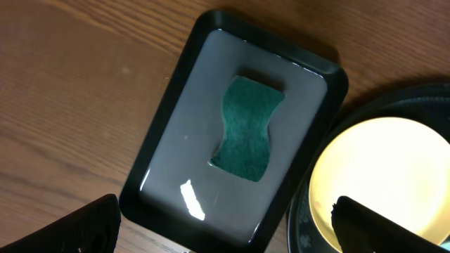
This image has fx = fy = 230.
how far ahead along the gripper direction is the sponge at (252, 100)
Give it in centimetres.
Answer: 18cm
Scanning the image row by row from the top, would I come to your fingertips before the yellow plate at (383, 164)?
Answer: no
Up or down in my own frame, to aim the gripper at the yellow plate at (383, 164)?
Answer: down
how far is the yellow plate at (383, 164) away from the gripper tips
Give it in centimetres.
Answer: 28cm
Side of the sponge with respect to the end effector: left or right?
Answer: right
